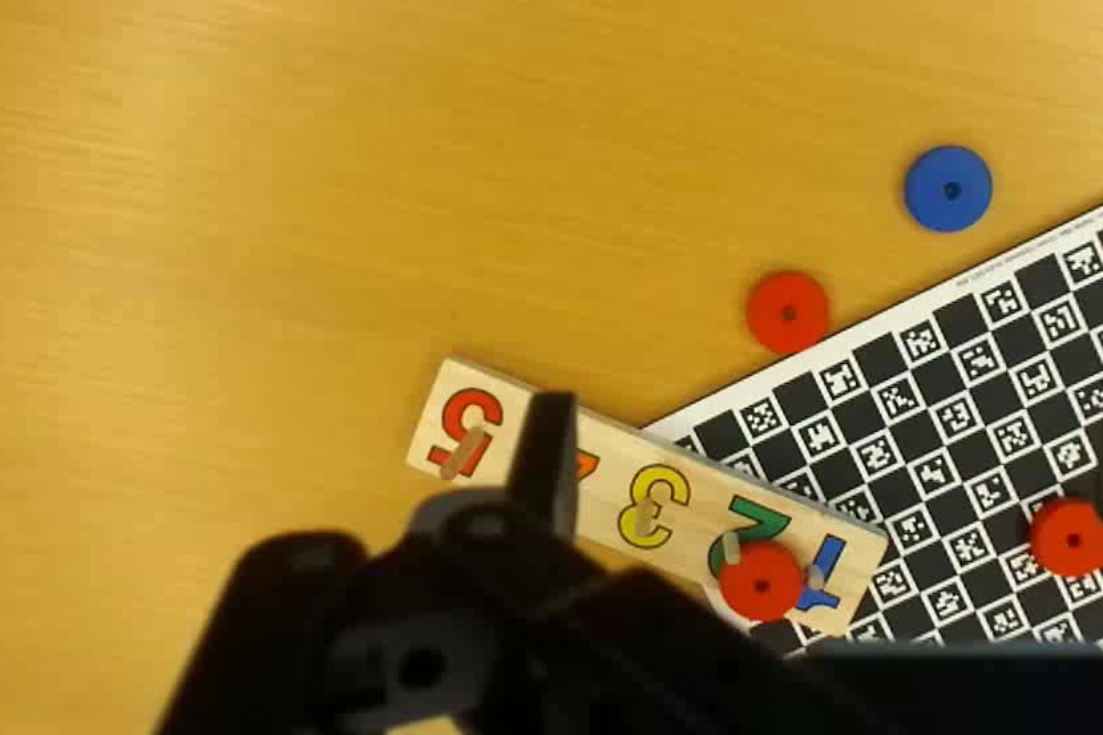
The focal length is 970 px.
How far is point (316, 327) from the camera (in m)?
0.437
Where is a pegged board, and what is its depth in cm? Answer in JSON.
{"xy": [710, 503], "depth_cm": 43.6}
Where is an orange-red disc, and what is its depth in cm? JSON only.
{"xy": [1070, 532], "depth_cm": 44.8}
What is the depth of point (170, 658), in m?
0.466
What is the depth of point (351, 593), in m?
0.102
